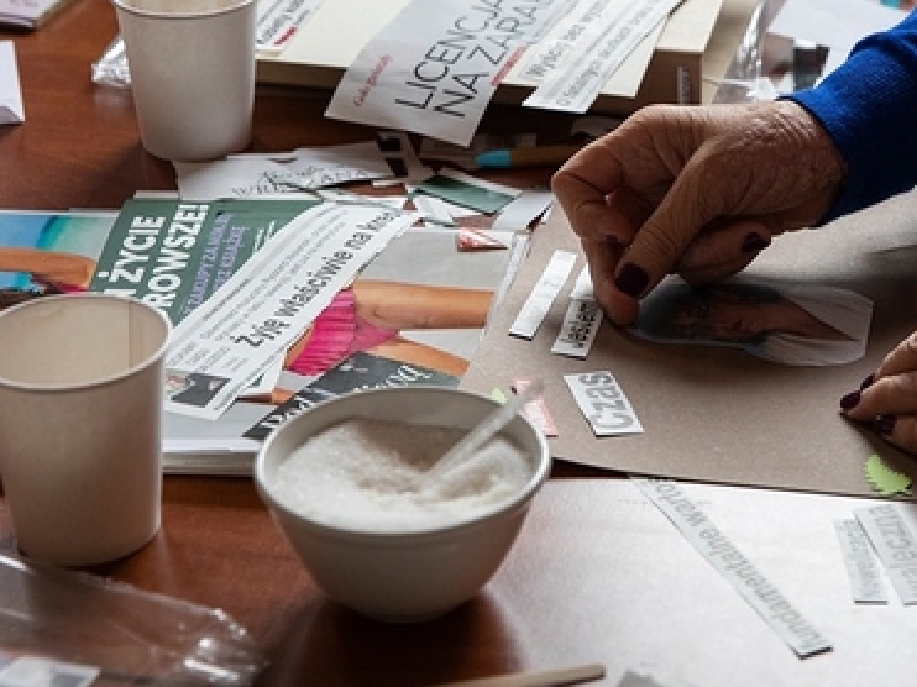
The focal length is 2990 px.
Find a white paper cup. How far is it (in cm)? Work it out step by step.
Pixel: (75, 421)
Edge pixels: (65, 295), (87, 564)
Size in pixels = √((87 - 65)² + (564 - 295)²) = 270 px
Physical size ≈ 10.6 cm
Distance from the camera = focal length · physical size / size in pixels = 2990 · 10.6 / 270 = 117.4 cm
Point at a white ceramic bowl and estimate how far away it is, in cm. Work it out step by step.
Pixel: (404, 554)
Edge pixels: (275, 517), (530, 505)
Size in pixels = √((530 - 275)² + (517 - 505)²) = 255 px
Physical size ≈ 9.6 cm
Distance from the camera = focal length · physical size / size in pixels = 2990 · 9.6 / 255 = 112.6 cm
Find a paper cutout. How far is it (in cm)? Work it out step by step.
Pixel: (760, 320)
Edge pixels: (641, 310), (866, 329)
Size in pixels = √((866 - 641)² + (329 - 310)²) = 226 px
Physical size ≈ 10.4 cm
Distance from the camera = focal length · physical size / size in pixels = 2990 · 10.4 / 226 = 137.6 cm
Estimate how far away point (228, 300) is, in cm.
135.4
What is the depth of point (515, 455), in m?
1.159
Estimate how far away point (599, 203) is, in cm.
142.3
